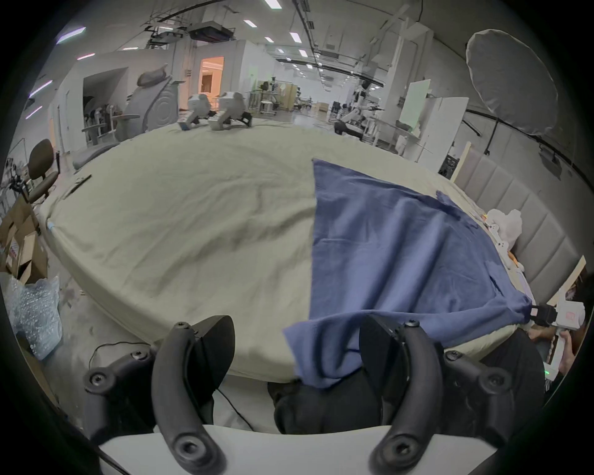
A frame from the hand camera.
So how far is the point at (312, 228) from the point at (385, 289) in cm? Answer in a sentence.
It's about 12.3 centimeters.
The point at (312, 228) and the point at (284, 307): which one is nearer to the camera? Tell me briefly.
Going with the point at (284, 307).
What depth would a depth sensor at the camera report for the point at (343, 168) in cm? Tell me briefly.
Estimated at 41.1 centimeters.
Is the point at (436, 159) or is the point at (385, 289) the farther one from the camera? Answer in a sentence.
The point at (436, 159) is further.
how far apart the point at (343, 168) and the point at (284, 307)
Measure in cm. Tell me briefly.
About 37.5 centimeters, straight-line.
please estimate depth for the point at (381, 266)
Measure in cm. Answer in a sentence.
The point at (381, 266) sits about 20.1 centimeters away.
